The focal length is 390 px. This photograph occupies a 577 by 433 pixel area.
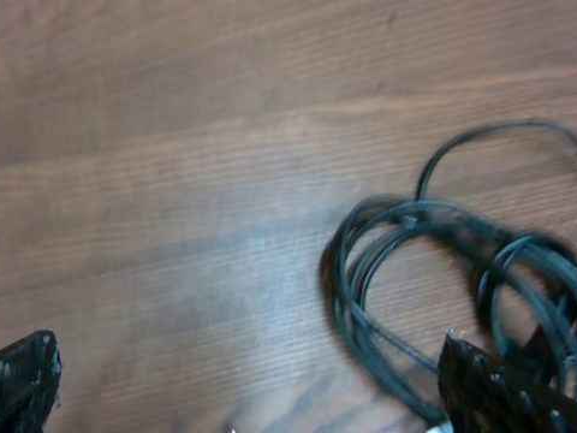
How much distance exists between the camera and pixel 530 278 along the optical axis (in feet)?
0.81

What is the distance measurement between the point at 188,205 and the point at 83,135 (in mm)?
81

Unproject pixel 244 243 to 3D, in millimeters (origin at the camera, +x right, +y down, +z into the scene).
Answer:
(-26, 16, 227)

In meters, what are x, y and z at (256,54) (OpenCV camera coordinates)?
(-0.023, -0.113, 0.272)

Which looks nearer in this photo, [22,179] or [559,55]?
[22,179]

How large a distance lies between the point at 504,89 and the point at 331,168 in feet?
0.48

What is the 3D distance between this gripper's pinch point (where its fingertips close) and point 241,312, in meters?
0.12

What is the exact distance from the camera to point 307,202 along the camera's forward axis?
24.1 centimetres

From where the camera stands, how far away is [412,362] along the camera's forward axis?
0.722ft

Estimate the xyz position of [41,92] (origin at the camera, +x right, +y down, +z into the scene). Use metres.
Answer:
(-0.161, -0.081, 0.240)

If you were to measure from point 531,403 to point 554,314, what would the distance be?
19.4 centimetres

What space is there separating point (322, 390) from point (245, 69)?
20.8 centimetres

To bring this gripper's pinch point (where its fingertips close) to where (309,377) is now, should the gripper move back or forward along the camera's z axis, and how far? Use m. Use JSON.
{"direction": "forward", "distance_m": 0.115}

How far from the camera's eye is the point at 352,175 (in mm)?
252

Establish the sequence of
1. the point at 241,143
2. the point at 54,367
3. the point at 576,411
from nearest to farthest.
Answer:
1. the point at 576,411
2. the point at 54,367
3. the point at 241,143

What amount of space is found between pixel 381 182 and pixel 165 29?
18.4 centimetres

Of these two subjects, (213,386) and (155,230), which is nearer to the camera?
(213,386)

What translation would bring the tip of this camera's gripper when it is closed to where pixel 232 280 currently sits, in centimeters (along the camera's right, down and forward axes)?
(-2.3, 0.2, 12.5)

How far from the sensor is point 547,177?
0.27 meters

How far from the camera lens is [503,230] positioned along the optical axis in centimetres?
24.7

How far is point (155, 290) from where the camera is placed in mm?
211

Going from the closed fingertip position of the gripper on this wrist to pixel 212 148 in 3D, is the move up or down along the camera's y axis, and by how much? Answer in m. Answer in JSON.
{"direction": "up", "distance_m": 0.077}

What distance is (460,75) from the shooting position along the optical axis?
29.2 centimetres

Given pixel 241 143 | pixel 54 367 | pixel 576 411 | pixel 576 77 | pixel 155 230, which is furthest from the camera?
pixel 576 77

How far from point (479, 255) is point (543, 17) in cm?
21.9

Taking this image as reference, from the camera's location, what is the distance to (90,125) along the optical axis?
23.7cm
